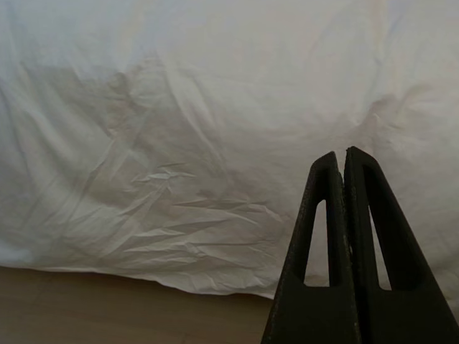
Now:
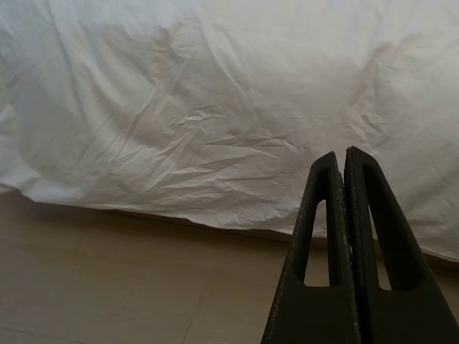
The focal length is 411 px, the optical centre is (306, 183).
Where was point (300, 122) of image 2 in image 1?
[283, 187]
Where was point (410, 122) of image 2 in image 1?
[415, 189]
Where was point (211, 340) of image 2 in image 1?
out of view
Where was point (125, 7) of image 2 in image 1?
[76, 46]
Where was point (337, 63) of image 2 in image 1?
[327, 119]
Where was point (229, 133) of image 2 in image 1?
[200, 195]
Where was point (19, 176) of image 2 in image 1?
out of view
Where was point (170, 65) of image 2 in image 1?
[129, 116]
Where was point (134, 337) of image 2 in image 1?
out of view
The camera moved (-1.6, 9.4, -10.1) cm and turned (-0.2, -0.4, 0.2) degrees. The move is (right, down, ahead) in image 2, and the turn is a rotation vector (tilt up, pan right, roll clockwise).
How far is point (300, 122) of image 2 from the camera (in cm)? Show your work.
In image 1: (283, 187)
Lens distortion: small
Without the rotation = (283, 187) rotated by (0.2, 0.4, -0.2) degrees = (286, 186)
Parallax in y = 186 - 122 = 64 px
Pixels from centre = 186 - 183 = 3 px
Depth = (focal length * move down - pixels from centre * move ahead) / parallax = (411 * 9.4 - 3 * (-10.1)) / 64 = (3863.4 - (-30.3)) / 64 = 3893.7 / 64 = 60.8 cm
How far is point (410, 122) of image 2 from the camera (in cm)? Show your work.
In image 1: (415, 189)
Lens distortion: small
Without the rotation = (415, 189) rotated by (0.2, 0.4, -0.2) degrees = (418, 187)
Parallax in y = 187 - 122 = 65 px
Pixels from centre = 187 - 183 = 4 px
Depth = (focal length * move down - pixels from centre * move ahead) / parallax = (411 * 9.4 - 4 * (-10.1)) / 65 = (3863.4 - (-40.4)) / 65 = 3903.8 / 65 = 60.1 cm
